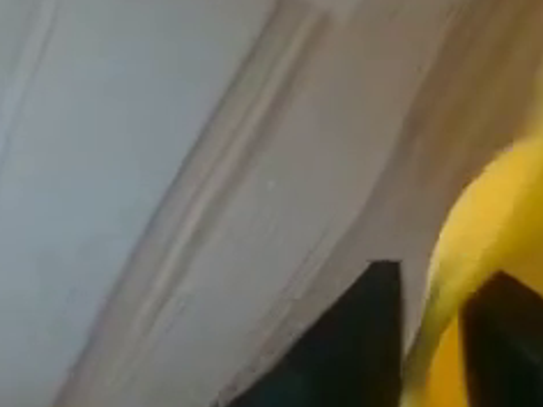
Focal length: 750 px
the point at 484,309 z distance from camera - 0.09 metres
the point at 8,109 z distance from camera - 0.14 metres
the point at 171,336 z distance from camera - 0.16 metres
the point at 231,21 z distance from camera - 0.12 metres
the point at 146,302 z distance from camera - 0.16 metres
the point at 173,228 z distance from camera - 0.15 metres
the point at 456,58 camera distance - 0.12 metres
